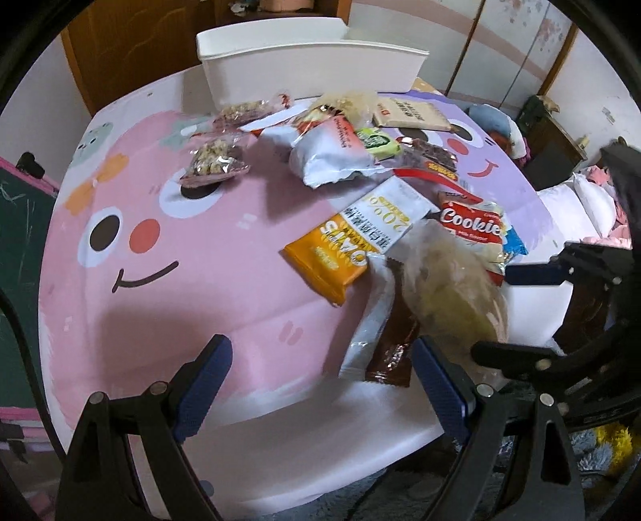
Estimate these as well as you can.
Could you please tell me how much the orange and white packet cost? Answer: Sorry, the photo can't tell.
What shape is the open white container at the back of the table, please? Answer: It is roughly rectangular, with an open top.
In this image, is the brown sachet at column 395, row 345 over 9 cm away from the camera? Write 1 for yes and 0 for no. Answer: 1
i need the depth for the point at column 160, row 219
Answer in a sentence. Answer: Measured from the camera, the point at column 160, row 219 is 17.5 cm away.
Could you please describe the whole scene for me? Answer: A table with a colourful cartoon-patterned cover holds a pile of packaged snacks, with an open white container behind them. Black gripper parts reach in from the lower edge, and there are cabinets and other household items in the background.
